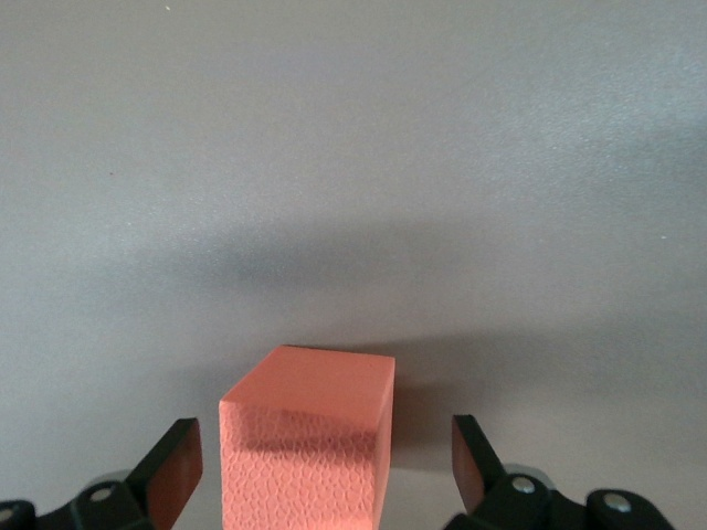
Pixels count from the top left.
Question: Could you work out the distance between the orange block near (308,442) and pixel (381,109), in inches?
Answer: ~5.5 inches

Question: is the orange block near (308,442) closer than 3 inches to the camera
Answer: no

Question: Determine whether pixel (559,147) or pixel (341,316) is closer to the camera.
Answer: pixel (559,147)

